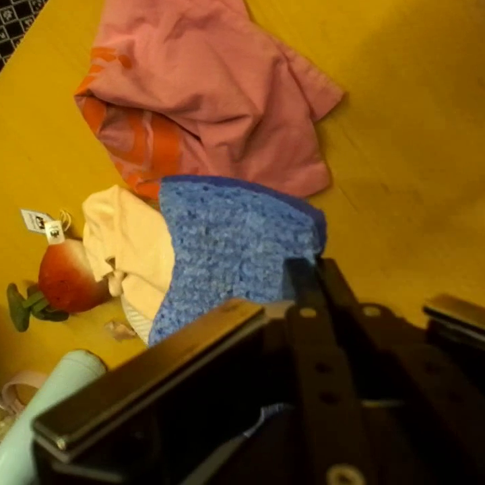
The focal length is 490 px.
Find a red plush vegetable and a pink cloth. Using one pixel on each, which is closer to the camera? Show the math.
Red plush vegetable: at (75, 294), depth ≈ 53.8 cm
Pink cloth: at (204, 100), depth ≈ 34.3 cm
Depths: 34.3 < 53.8
Closer to the camera: pink cloth
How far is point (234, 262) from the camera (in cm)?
18.3
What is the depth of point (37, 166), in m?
0.532
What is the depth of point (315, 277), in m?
0.150
